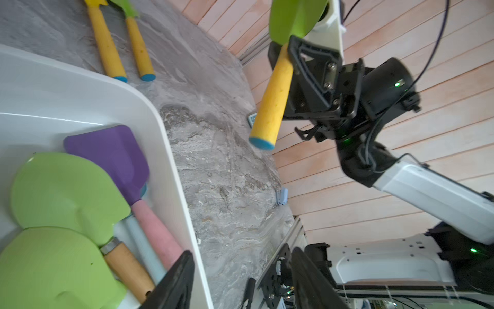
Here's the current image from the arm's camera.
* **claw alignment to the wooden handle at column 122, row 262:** Left: 132 mm; down: 93 mm
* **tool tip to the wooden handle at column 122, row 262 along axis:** 59 mm
